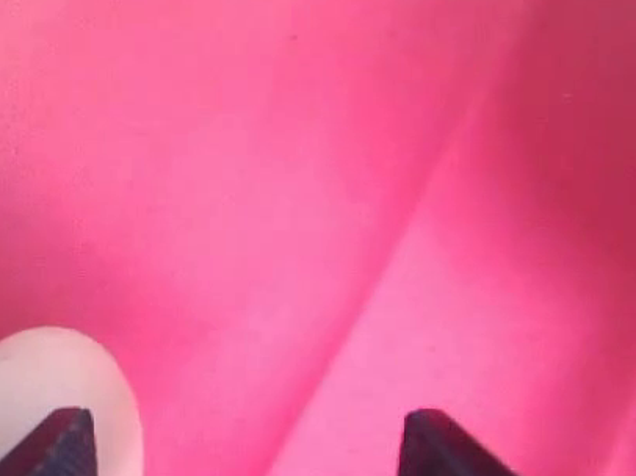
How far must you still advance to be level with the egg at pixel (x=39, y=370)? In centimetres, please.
2.0 centimetres

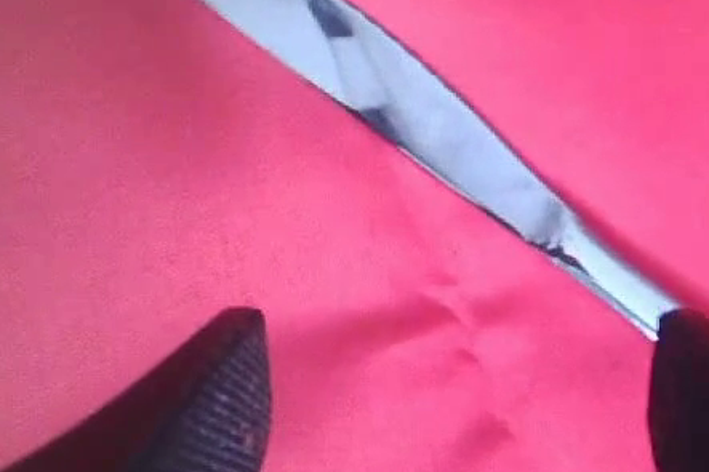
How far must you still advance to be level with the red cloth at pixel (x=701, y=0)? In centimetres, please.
6.1 centimetres

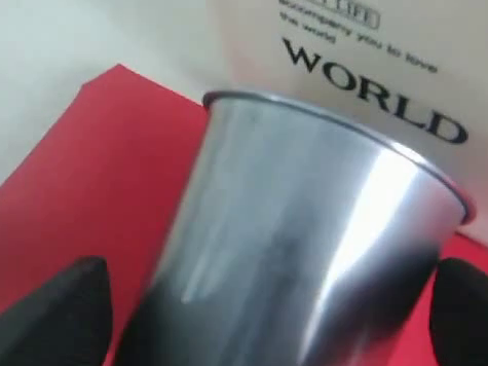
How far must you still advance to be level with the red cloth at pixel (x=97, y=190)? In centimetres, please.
6.0 centimetres

